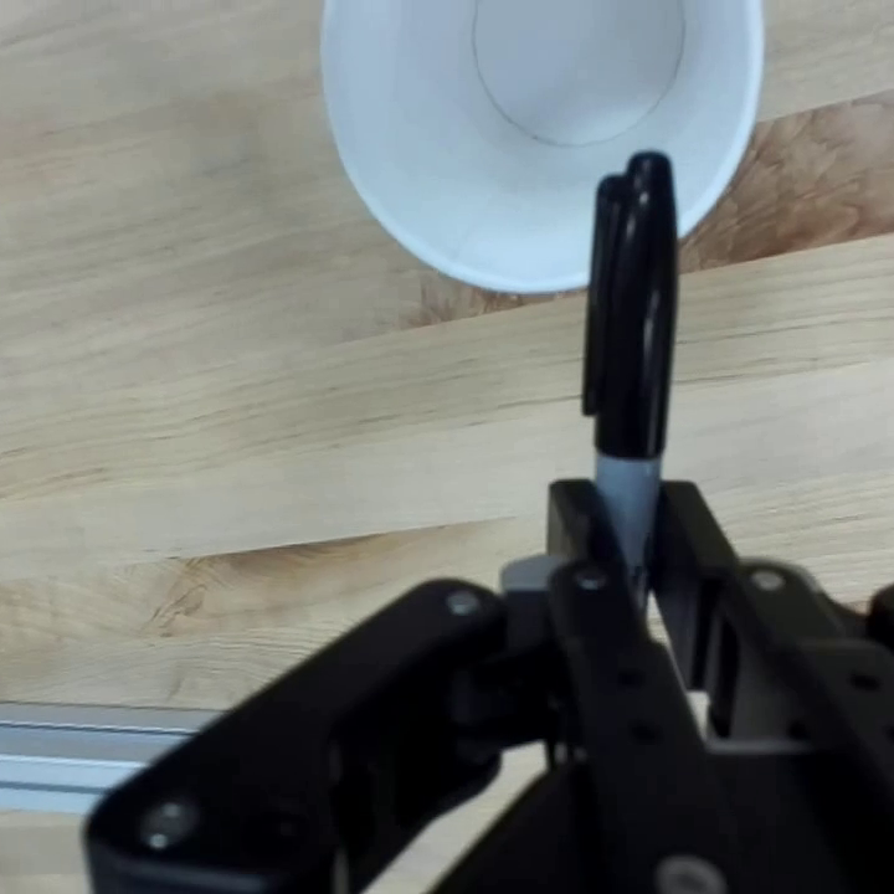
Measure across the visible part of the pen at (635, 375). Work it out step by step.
Actual size ≈ 1.5 cm
Endpoints: (584, 373), (671, 378)
Size in pixels = √((671 − 584)² + (378 − 373)²) = 87 px
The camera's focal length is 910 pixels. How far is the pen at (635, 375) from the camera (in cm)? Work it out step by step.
Distance from the camera = focal length × actual size / size in pixels = 910 × 1.5 / 87 = 15.7 cm
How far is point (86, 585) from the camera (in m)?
0.43
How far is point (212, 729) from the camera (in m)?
0.10
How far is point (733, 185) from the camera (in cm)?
28.5
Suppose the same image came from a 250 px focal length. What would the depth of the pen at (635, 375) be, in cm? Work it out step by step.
Distance from the camera = focal length × actual size / size in pixels = 250 × 1.5 / 87 = 4.3 cm
